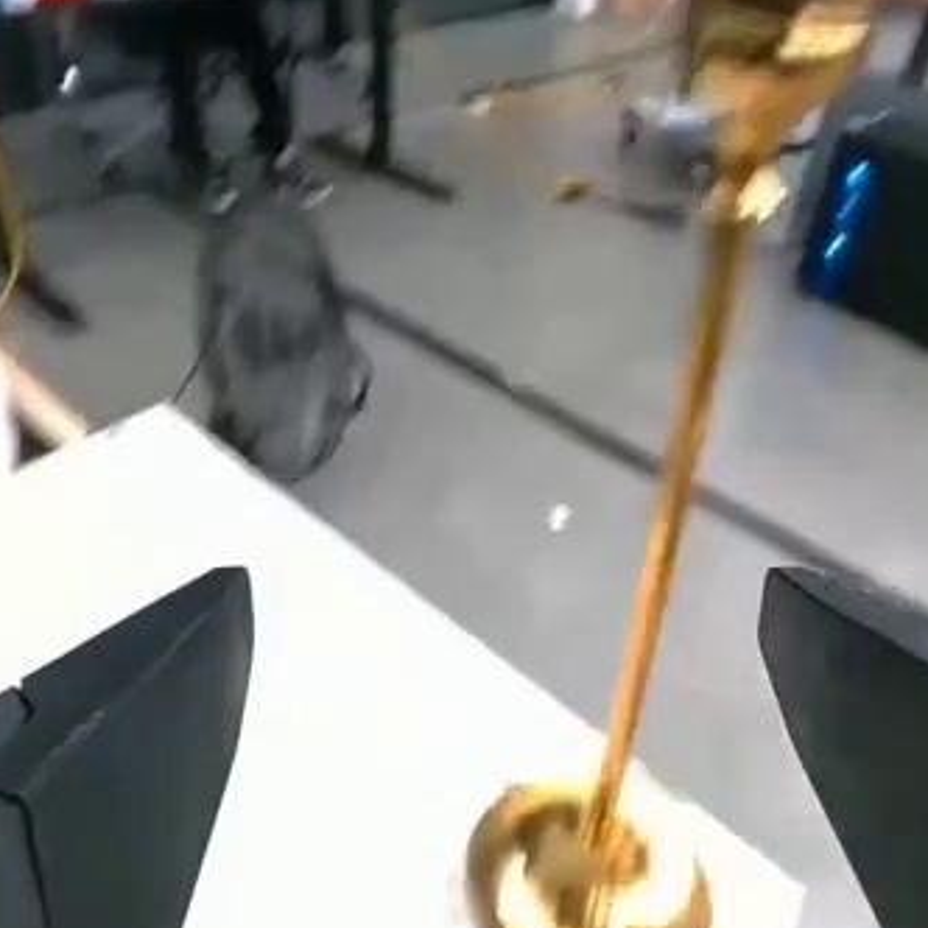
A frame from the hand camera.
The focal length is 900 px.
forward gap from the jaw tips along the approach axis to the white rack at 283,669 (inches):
6.4
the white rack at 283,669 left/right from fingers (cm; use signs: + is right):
-6.3
